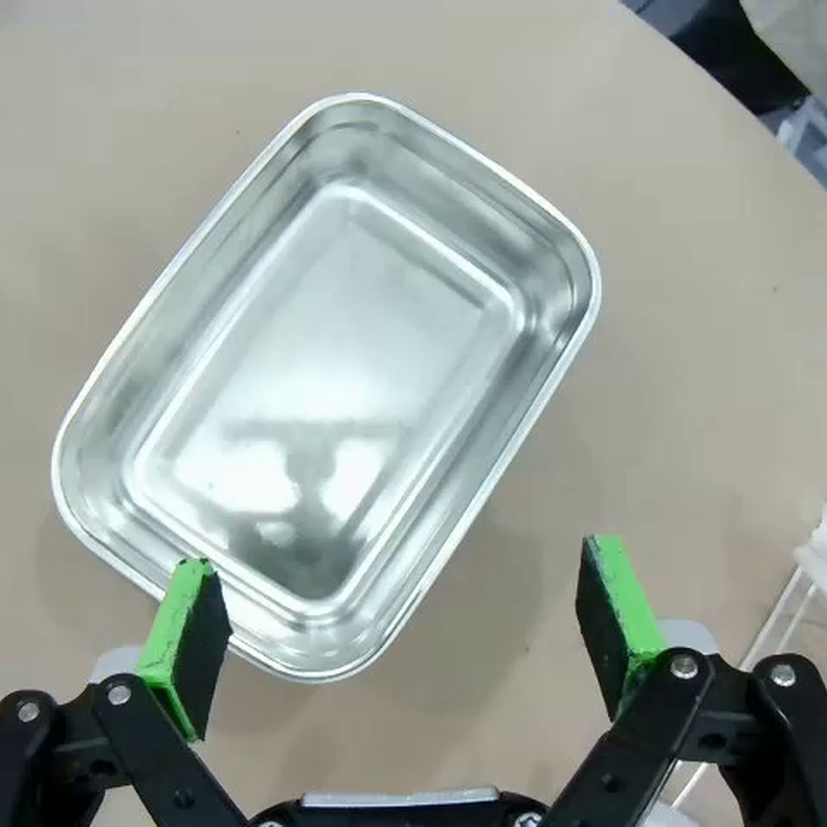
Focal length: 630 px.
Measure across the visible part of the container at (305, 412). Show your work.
Actual size ≈ 13.5 cm
Edges: (164, 272), (490, 492)
Size in the image = √((490 − 164)² + (492 − 272)²) = 393 px
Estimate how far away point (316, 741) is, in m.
0.240
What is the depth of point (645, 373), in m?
0.278
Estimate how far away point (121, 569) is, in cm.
18.9
